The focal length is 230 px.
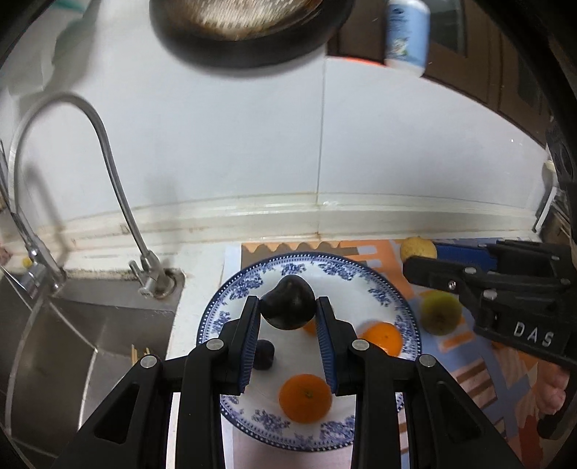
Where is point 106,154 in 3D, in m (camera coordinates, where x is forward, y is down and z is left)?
(0.148, -0.076, 0.167)

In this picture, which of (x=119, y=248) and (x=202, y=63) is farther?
(x=119, y=248)

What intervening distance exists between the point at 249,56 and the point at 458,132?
1.020ft

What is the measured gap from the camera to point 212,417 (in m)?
0.043

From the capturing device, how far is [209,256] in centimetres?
29.5

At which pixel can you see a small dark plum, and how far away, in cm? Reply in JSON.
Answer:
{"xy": [265, 359], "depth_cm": 16.6}

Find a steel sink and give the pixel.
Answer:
[62,345]

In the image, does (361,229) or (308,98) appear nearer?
(308,98)

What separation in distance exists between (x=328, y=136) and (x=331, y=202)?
0.314 feet

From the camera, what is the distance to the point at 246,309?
102mm

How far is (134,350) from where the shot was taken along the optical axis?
0.193 metres

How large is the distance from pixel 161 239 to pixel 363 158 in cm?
31.7

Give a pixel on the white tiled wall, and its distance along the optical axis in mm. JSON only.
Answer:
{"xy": [289, 143], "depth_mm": 261}

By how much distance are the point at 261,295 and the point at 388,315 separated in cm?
13.9

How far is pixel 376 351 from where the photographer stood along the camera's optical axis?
71mm

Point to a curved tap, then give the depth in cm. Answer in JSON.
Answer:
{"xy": [113, 173], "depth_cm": 16.1}

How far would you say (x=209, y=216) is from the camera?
299 millimetres

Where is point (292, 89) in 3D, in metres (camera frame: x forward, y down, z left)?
(0.219, -0.165, -0.004)

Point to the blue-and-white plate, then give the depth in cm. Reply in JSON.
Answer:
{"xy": [254, 286], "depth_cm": 24.3}

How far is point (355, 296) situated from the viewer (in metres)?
0.234

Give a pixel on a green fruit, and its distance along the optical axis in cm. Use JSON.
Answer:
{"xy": [440, 314], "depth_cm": 17.6}

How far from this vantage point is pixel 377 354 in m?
0.069

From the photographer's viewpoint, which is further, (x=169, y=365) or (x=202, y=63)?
(x=202, y=63)
